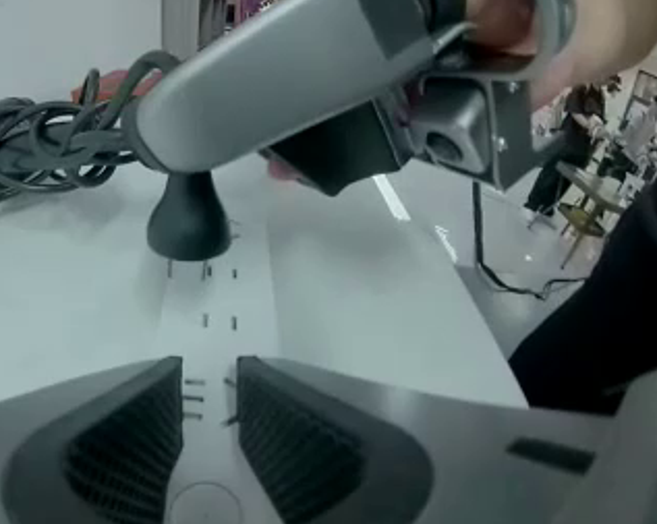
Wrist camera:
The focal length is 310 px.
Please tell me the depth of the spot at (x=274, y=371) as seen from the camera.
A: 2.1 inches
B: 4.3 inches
B
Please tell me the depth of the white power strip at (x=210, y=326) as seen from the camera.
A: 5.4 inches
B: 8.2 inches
A
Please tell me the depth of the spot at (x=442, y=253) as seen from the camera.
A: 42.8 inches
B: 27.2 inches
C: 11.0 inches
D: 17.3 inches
C
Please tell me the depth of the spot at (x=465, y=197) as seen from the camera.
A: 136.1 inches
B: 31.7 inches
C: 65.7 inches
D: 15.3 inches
D
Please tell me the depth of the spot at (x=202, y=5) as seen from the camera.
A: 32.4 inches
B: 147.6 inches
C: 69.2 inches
A
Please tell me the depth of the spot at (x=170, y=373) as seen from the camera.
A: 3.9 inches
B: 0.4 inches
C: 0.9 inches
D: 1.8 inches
A
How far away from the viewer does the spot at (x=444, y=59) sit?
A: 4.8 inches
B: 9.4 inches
A
